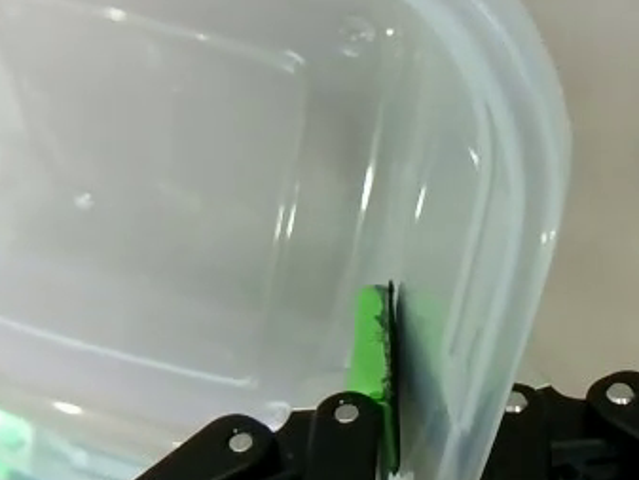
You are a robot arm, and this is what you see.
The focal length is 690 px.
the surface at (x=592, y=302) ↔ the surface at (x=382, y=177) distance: 0.074 metres
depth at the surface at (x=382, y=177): 0.179 metres
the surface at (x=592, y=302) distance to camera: 0.191 metres
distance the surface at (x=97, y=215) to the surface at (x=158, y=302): 0.033 metres
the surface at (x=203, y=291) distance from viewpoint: 0.209 metres
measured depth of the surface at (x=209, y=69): 0.175 metres
